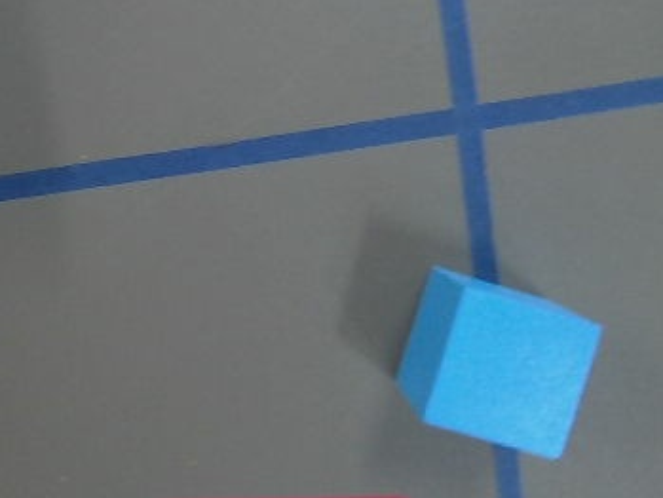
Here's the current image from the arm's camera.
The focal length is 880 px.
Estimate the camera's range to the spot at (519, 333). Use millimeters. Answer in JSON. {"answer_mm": 301}
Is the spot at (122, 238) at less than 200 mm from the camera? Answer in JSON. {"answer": false}
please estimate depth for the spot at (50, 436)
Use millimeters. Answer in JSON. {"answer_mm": 328}
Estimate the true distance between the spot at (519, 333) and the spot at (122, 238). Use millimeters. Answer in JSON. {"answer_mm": 144}
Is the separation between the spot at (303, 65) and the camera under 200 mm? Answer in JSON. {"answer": false}
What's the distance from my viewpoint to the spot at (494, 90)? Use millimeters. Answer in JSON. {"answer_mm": 338}
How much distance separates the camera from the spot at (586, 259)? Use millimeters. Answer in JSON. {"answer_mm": 351}
